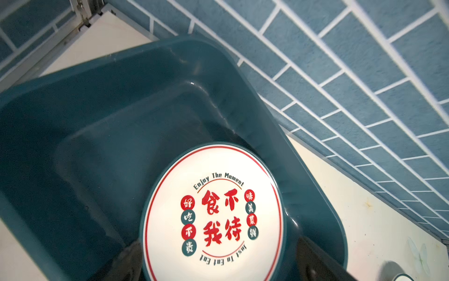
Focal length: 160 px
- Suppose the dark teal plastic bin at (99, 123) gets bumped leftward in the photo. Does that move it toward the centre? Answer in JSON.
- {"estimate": "no"}
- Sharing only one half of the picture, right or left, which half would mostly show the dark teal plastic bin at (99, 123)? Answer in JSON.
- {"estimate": "left"}
